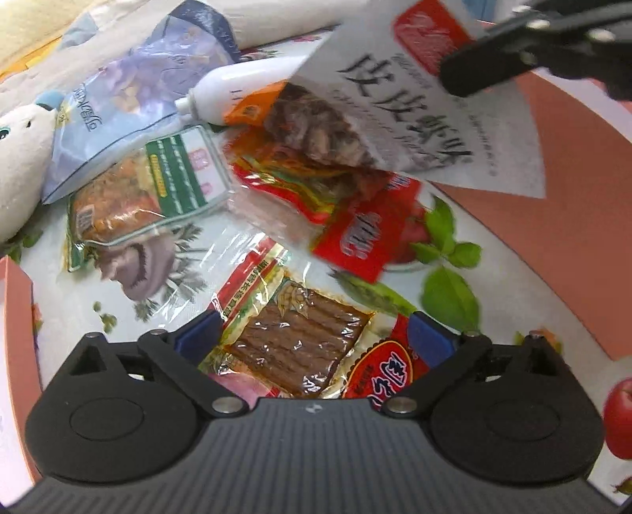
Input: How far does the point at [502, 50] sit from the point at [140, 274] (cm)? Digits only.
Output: 21.4
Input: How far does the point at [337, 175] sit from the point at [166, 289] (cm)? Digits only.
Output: 13.3
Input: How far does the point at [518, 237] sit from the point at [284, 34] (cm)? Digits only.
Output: 48.1
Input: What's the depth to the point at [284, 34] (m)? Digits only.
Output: 0.416
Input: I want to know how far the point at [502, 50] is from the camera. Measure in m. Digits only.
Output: 0.066
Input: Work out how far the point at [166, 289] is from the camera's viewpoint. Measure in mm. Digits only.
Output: 159
